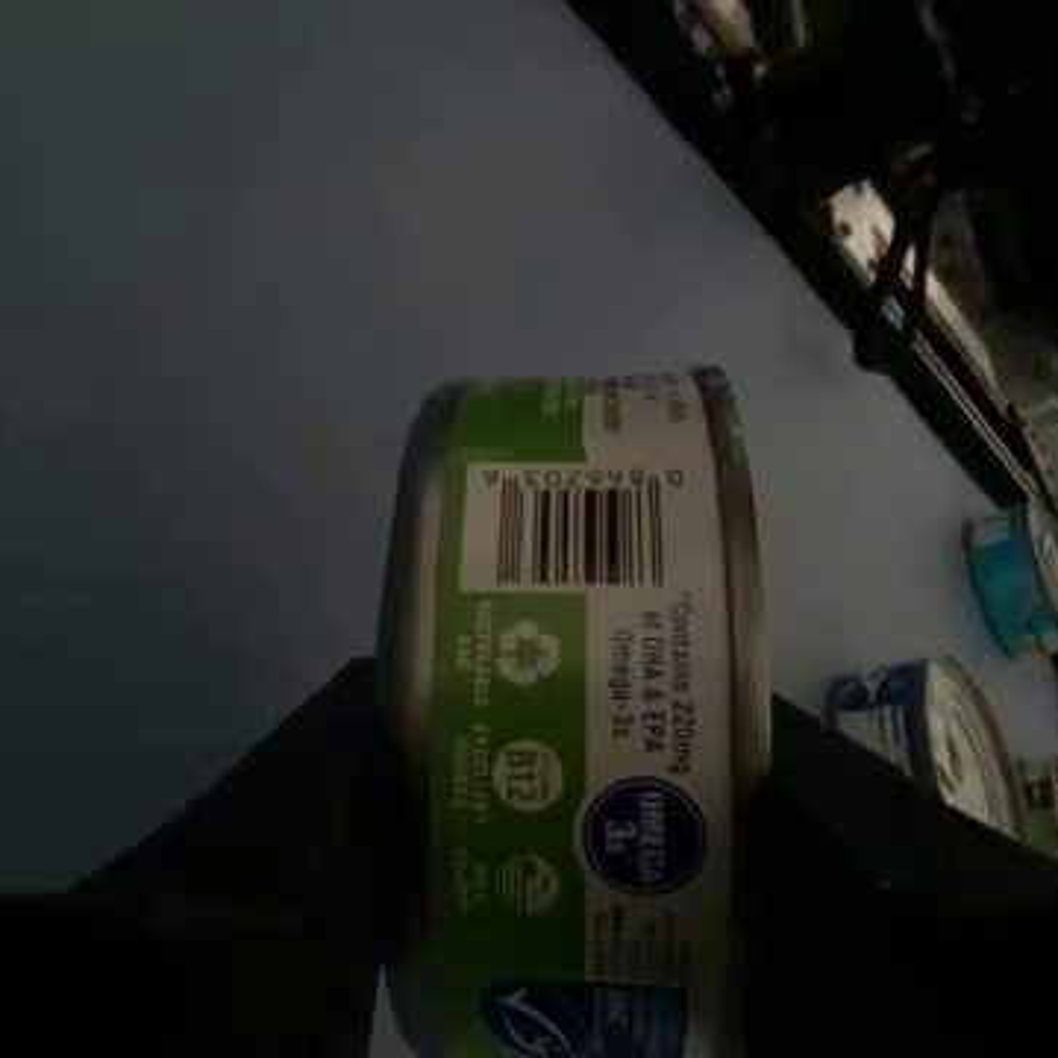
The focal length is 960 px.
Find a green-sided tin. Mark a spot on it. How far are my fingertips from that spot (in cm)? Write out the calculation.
Where the fingertips would meet: pixel (520, 699), depth ≈ 10.9 cm
Green-sided tin: pixel (574, 648), depth ≈ 8.5 cm
Forward = object depth - fingertip depth = 8.5 - 10.9 = -2.4 cm
Right of the fingertips ≈ 0.2 cm
Down from the fingertips ≈ -0.9 cm
Distance = sqrt(forward^2 + right^2 + down^2) = sqrt((-2.4)^2 + 0.2^2 + (-0.9)^2) = 2.6 cm
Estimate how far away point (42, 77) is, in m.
0.162
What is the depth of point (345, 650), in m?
0.174
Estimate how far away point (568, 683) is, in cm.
8.4
